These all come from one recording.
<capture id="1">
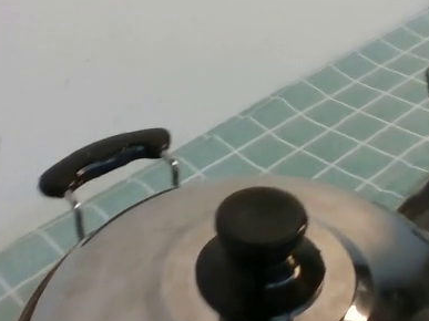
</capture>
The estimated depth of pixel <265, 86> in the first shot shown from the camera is 27.0 inches.
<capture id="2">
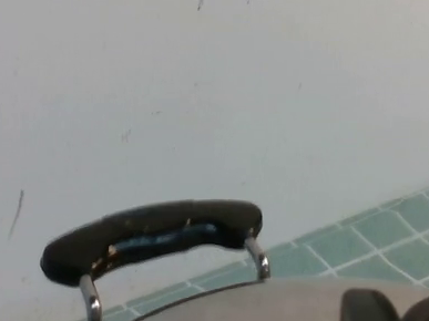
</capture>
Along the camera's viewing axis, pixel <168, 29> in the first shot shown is 21.8 inches out.
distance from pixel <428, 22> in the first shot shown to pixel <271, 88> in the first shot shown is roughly 11.9 inches
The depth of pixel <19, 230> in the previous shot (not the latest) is 21.2 inches.
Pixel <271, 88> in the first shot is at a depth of 27.3 inches.
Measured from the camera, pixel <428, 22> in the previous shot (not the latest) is 34.4 inches away.
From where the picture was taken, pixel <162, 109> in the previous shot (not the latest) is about 23.3 inches away.
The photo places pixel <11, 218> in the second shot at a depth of 14.2 inches.
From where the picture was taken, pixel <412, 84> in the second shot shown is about 19.4 inches away.
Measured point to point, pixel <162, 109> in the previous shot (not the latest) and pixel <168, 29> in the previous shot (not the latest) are 2.9 inches apart.
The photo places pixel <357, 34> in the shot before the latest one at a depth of 30.0 inches.
